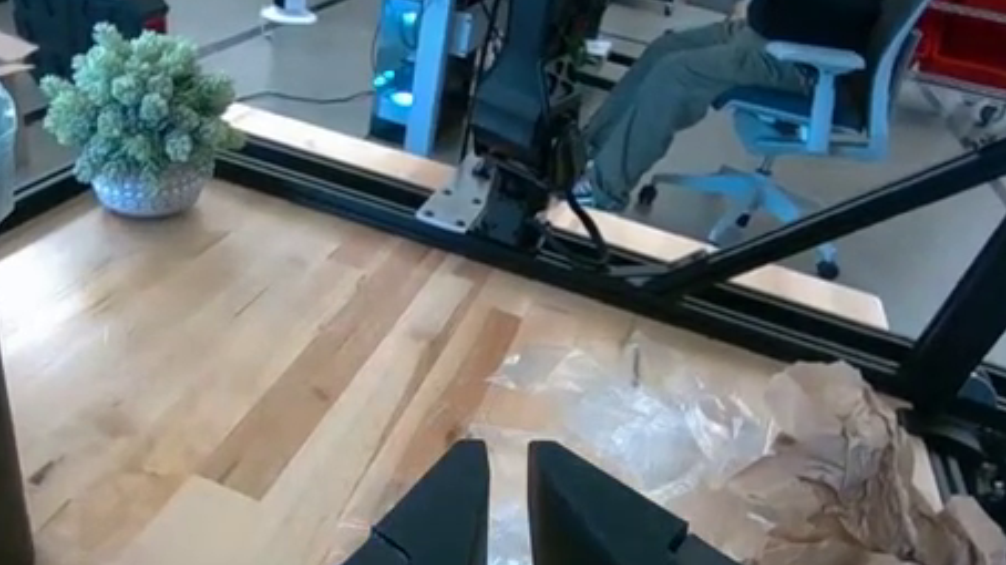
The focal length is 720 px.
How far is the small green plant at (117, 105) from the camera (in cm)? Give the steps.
Physical size ≈ 14.7 cm
Edges: (45, 119), (231, 85)
Apparent size = √((231 - 45)² + (119 - 85)²) = 189 px
Depth = focal length · physical size / apparent size = 720 · 14.7 / 189 = 56.0 cm
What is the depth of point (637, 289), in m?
0.620
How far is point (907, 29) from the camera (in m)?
1.785
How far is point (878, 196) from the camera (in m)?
0.525
